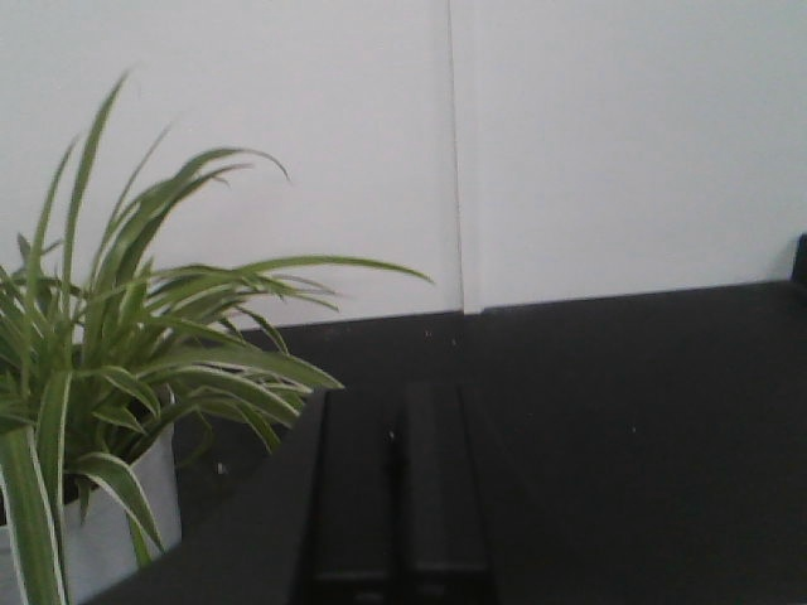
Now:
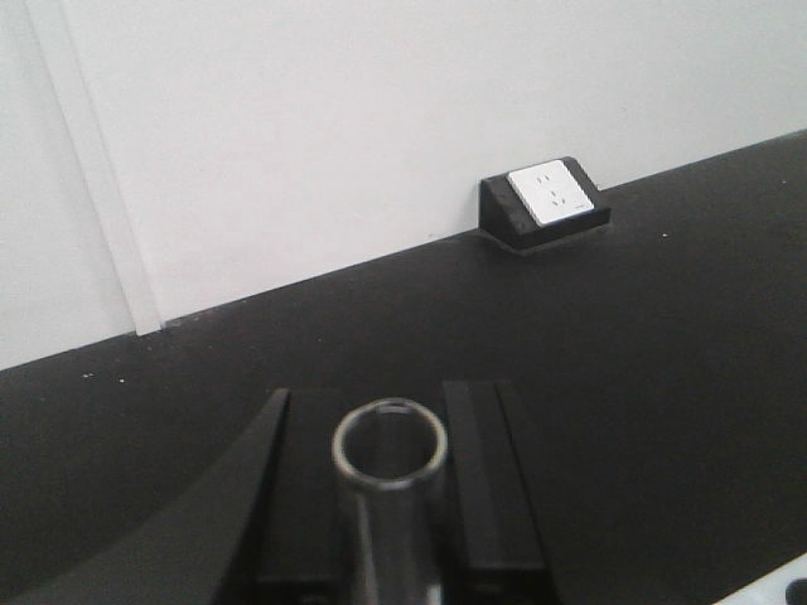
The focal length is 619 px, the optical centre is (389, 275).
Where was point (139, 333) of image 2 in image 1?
[465, 312]
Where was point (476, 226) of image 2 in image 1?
[787, 277]
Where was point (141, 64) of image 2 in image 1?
[518, 102]
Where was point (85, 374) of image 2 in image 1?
[426, 331]
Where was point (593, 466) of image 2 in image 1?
out of view
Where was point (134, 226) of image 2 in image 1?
[481, 226]
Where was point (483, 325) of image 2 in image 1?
[787, 367]
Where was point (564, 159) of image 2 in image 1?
out of view
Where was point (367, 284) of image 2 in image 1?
[666, 310]
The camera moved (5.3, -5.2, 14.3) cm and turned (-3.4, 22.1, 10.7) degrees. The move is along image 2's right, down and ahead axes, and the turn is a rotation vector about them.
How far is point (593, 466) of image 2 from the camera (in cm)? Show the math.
Same point in image 1: out of view, so can't triangulate
Depth ≈ 46.9 cm
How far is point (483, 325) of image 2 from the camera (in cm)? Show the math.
Same point in image 1: (787, 367)
Lens distortion: small
Corrected for the turn = (787, 367) rotated by (3.4, -22.1, -10.7) degrees = (511, 275)
Disparity in y = 275 - 325 = -50 px
Pixels from centre = 275 - 275 = 0 px
Depth = (focal length * move down - pixels from centre * move ahead) / disparity = (619 * (-5.2) - 0 * 14.3) / (-50) = (-3218.8 - 0) / (-50) = -3218.8 / (-50) = 64.4 cm
